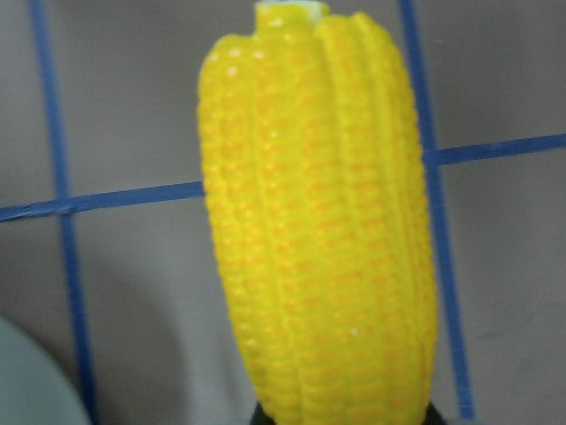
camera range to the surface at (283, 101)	0.118 m.
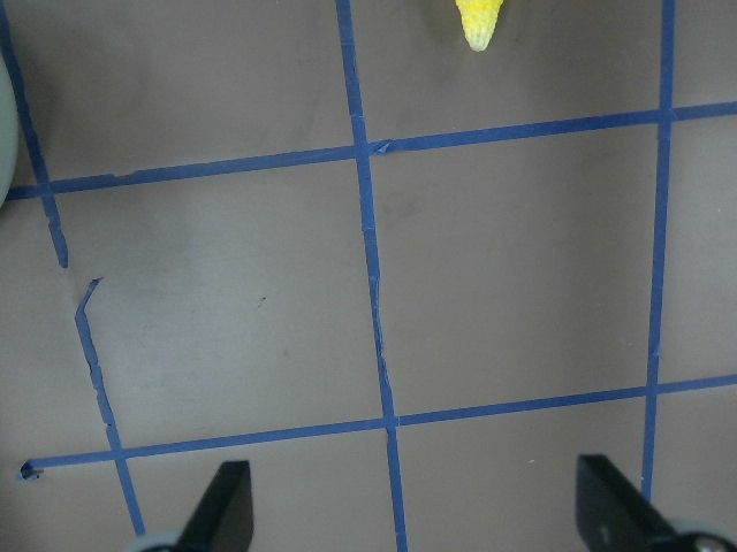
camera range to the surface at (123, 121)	0.399 m.
